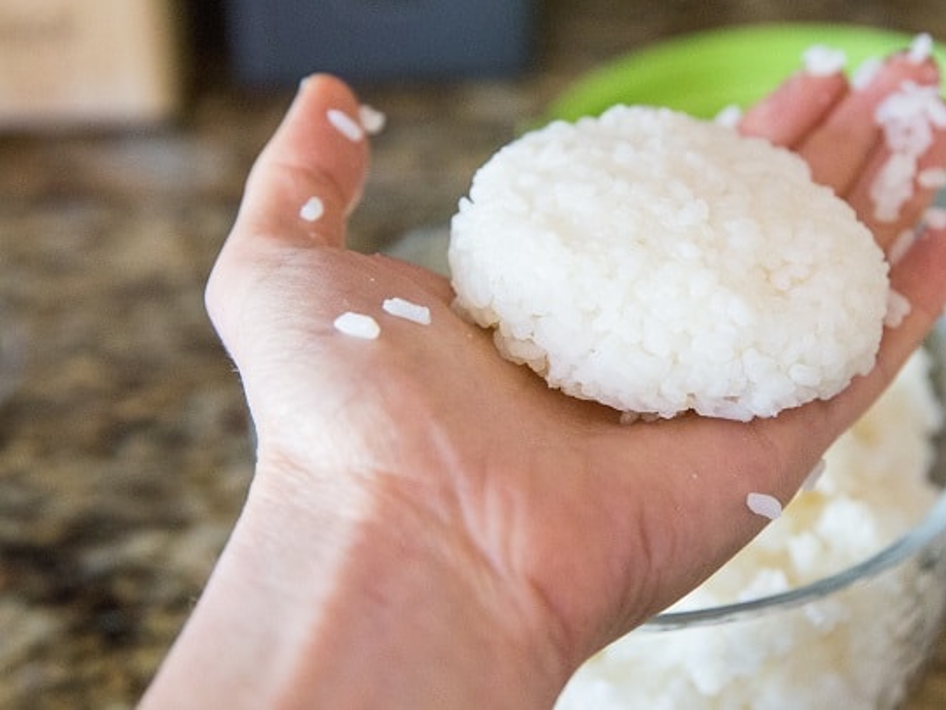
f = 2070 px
| depth difference (the spot at (188, 446) farther than the spot at (340, 172)) | 99 millimeters |
| line length the rice patty at (670, 265) to the spot at (340, 172) | 78 millimeters |
| the rice patty z-depth | 407 millimeters |
| nearer to lens (the spot at (88, 137) / the spot at (111, 533)) | the spot at (111, 533) |
| distance from the spot at (188, 446) to the spot at (111, 533) | 36 millimeters |
